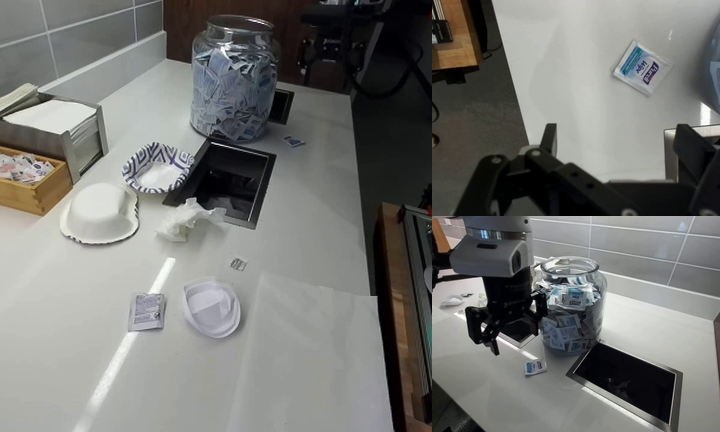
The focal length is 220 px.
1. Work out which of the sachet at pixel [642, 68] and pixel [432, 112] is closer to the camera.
sachet at pixel [642, 68]
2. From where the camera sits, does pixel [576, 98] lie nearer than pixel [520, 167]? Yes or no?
No.
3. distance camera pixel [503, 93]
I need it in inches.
50.3
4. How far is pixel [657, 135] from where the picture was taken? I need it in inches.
12.2
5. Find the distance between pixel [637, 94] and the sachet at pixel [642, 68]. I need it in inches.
1.4
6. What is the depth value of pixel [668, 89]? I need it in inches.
11.3
